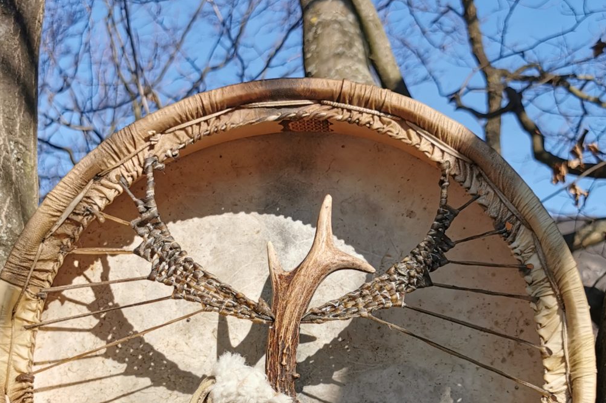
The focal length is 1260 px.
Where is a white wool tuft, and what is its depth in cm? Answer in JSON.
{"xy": [247, 391], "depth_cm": 89.8}
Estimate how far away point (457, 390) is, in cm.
95.9
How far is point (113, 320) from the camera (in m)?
1.001
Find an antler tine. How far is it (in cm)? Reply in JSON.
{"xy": [300, 296], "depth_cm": 91.2}
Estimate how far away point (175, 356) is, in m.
0.997
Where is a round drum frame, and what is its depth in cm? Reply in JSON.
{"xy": [227, 127], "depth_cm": 92.4}
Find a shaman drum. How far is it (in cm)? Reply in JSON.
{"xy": [290, 381], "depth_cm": 90.4}
